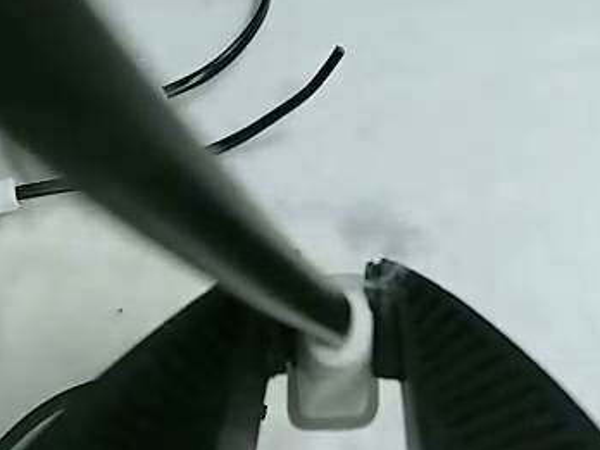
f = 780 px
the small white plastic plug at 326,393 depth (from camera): 12.5 centimetres
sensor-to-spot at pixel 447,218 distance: 27.2 centimetres
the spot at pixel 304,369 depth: 12.5 centimetres
